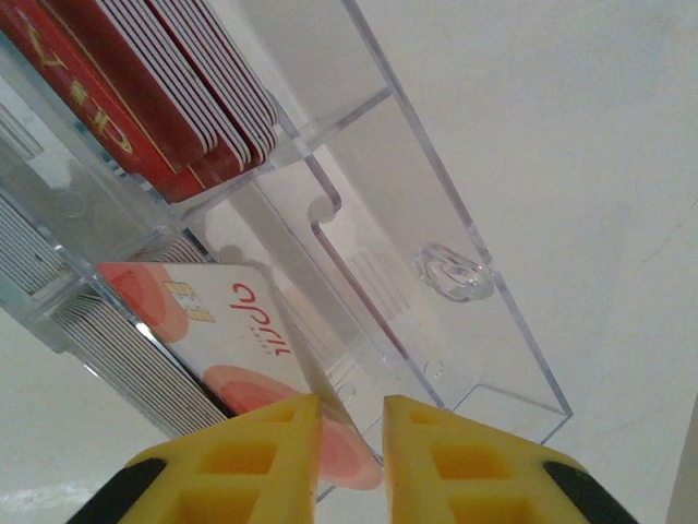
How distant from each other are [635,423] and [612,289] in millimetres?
114

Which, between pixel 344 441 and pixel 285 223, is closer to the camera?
pixel 344 441

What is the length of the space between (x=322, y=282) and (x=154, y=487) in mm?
131

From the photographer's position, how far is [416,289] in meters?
0.208

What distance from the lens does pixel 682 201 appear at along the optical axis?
28.9 centimetres

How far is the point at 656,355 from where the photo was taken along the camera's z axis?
30.6 centimetres

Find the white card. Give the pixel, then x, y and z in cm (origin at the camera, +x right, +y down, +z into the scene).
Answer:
[219, 328], at (-2.7, 1.4, 8.9)

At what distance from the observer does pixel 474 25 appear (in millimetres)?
197

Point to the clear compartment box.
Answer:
(436, 207)

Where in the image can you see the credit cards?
(164, 99)

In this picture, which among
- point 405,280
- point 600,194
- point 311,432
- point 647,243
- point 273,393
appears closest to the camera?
point 311,432

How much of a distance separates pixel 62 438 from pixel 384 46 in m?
0.197

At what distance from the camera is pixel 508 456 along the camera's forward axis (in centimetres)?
6.5

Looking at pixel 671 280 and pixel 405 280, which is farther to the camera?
pixel 671 280

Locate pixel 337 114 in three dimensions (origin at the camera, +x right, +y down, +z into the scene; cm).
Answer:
(-0.4, -6.1, 17.7)

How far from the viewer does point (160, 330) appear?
0.101m

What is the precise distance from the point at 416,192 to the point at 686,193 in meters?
0.221

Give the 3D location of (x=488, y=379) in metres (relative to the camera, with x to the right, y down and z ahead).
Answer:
(0.079, 0.065, 0.238)

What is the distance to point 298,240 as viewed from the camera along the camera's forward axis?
0.584ft

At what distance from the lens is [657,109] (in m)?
0.262
